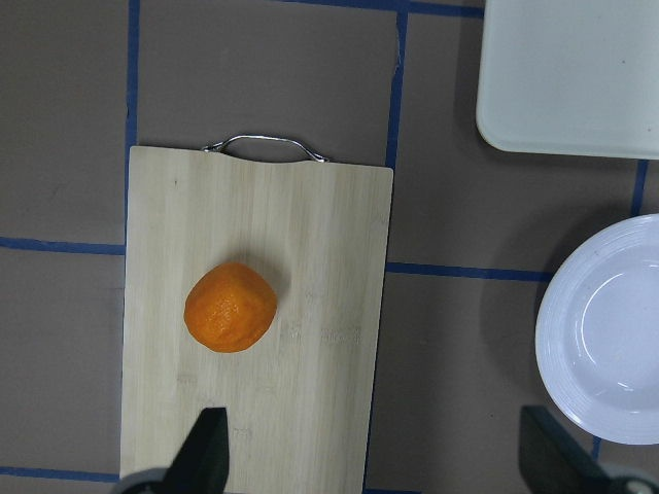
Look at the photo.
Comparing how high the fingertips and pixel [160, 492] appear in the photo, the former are higher.
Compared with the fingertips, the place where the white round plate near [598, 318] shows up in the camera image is higher.
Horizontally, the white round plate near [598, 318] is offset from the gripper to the right.
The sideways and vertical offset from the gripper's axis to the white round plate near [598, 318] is 24.7 cm to the right and 4.6 cm down.
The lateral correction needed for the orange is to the left.
